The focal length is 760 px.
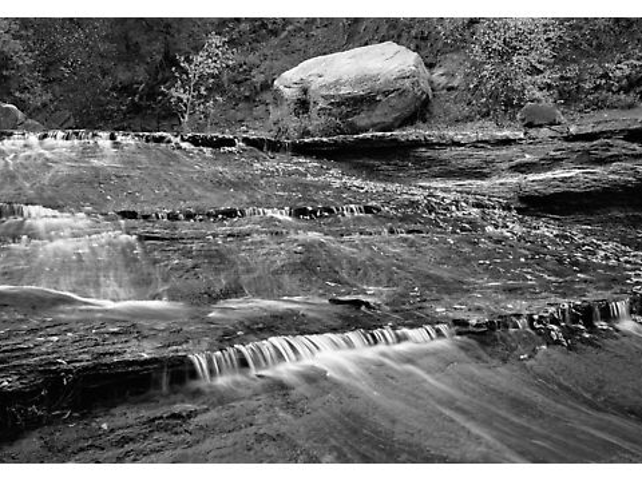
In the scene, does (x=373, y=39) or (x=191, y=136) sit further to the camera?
(x=373, y=39)

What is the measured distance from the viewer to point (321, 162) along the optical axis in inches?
384

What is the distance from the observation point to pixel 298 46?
1662 cm

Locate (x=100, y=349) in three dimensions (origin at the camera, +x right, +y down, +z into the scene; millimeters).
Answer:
(-1175, 585, 4190)

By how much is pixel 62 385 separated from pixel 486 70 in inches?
411

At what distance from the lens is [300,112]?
12.8 m

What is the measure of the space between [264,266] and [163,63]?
1144cm

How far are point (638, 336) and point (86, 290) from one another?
3.92 meters

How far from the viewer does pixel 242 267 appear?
602cm

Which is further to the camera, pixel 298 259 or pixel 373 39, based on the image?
pixel 373 39

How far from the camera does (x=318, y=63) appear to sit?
523 inches

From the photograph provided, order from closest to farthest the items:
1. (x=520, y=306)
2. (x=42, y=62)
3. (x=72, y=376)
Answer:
1. (x=72, y=376)
2. (x=520, y=306)
3. (x=42, y=62)

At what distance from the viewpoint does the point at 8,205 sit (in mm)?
6837

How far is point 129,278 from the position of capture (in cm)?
574

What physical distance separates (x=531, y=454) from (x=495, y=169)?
20.5 feet

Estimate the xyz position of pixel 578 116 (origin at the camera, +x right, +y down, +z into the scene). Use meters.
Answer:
(3.94, -1.90, 11.48)

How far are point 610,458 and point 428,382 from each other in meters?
1.03

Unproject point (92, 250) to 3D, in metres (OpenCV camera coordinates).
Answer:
(-1.78, 0.08, 6.12)

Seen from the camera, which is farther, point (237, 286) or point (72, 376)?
point (237, 286)

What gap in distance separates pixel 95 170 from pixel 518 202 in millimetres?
4715

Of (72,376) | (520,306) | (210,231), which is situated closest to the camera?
(72,376)

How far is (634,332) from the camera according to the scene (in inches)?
210

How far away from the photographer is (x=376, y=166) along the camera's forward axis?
9810mm
